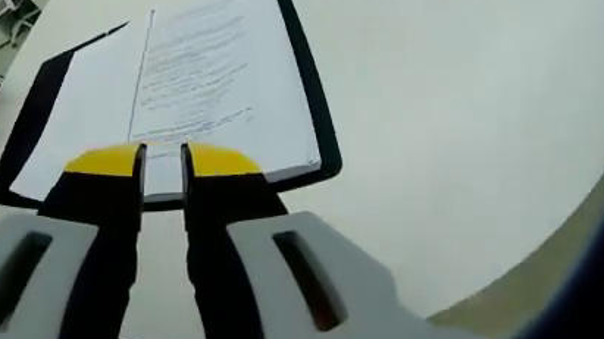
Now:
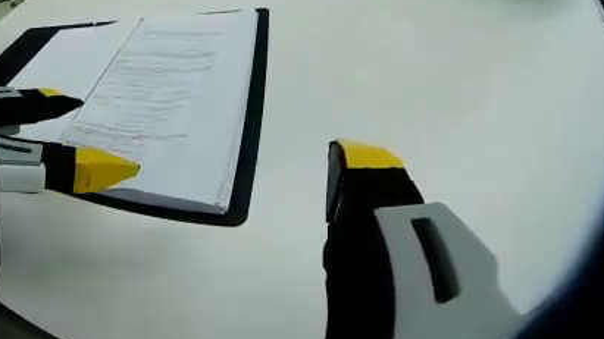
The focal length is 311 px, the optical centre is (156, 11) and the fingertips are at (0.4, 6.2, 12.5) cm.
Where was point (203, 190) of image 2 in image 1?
[293, 152]
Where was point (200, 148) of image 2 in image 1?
[270, 114]
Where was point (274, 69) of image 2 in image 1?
[304, 11]
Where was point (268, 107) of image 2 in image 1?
[315, 48]
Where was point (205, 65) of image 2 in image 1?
[235, 32]
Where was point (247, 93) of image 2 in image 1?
[289, 42]
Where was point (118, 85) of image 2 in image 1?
[159, 84]
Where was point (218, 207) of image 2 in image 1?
[312, 164]
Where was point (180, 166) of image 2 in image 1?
[259, 139]
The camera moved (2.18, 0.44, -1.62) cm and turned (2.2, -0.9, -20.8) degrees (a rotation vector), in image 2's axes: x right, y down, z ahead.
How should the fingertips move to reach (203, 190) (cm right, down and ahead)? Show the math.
Same point in image 1: (293, 152)
Lens distortion: too large to triangulate
Depth ≈ 20.7 cm
Right of the camera ≈ 3.6 cm
Down from the camera ≈ 13.7 cm
From the fingertips = (right, down, depth) - fingertips = (3.6, 13.7, 20.7) - (0.4, 6.2, 12.5) = (3.2, 7.5, 8.2) cm
Between the fingers? no
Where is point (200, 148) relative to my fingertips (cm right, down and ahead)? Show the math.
Same point in image 1: (270, 114)
Lens distortion: too large to triangulate
Depth ≈ 24.6 cm
Right of the camera ≈ 3.8 cm
Down from the camera ≈ 11.8 cm
From the fingertips = (right, down, depth) - fingertips = (3.8, 11.8, 24.6) - (0.4, 6.2, 12.5) = (3.4, 5.6, 12.1) cm
Between the fingers? no
